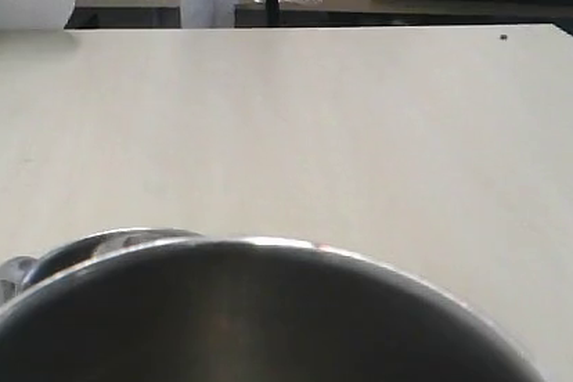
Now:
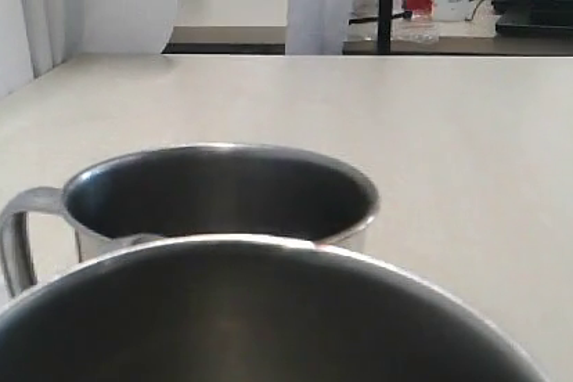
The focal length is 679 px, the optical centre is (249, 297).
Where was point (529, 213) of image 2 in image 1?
[401, 196]
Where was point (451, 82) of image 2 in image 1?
[337, 57]
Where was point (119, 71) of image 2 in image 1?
[27, 51]
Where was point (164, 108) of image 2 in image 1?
[80, 96]
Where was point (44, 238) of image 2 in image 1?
[6, 244]
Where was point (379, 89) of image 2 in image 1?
[275, 67]
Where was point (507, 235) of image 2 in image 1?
[384, 218]
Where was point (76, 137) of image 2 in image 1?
[6, 134]
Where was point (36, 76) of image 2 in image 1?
out of view
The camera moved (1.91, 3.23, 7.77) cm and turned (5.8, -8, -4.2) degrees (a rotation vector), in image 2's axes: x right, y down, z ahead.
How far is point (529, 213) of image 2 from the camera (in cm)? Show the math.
Match in image 1: (401, 196)
Lens distortion: small
Corrected for the turn = (401, 196) rotated by (-5.8, 8, 4.2) degrees = (507, 278)
Parallax in y = 278 - 213 = 65 px
Pixels from centre = 278 - 297 = -19 px
Depth = (focal length * move down - pixels from centre * move ahead) / parallax = (679 * 3.23 - (-19) * 7.77) / 65 = (2193.17 - (-147.63)) / 65 = 2340.8 / 65 = 36.0 cm
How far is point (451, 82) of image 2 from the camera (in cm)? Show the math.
Match in image 1: (337, 57)
Lens distortion: small
Corrected for the turn = (337, 57) rotated by (-5.8, 8, 4.2) degrees = (447, 137)
Parallax in y = 137 - 82 = 55 px
Pixels from centre = 137 - 297 = -160 px
Depth = (focal length * move down - pixels from centre * move ahead) / parallax = (679 * 3.23 - (-160) * 7.77) / 55 = (2193.17 - (-1243.2)) / 55 = 3436.37 / 55 = 62.5 cm
